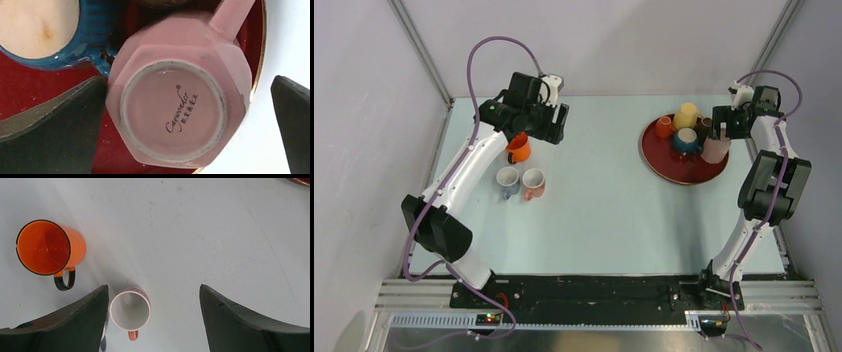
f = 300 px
sideways offset the upside-down pink mug near (173,112) vs gripper
Use centimetres.
Answer: Left 0.7 cm.
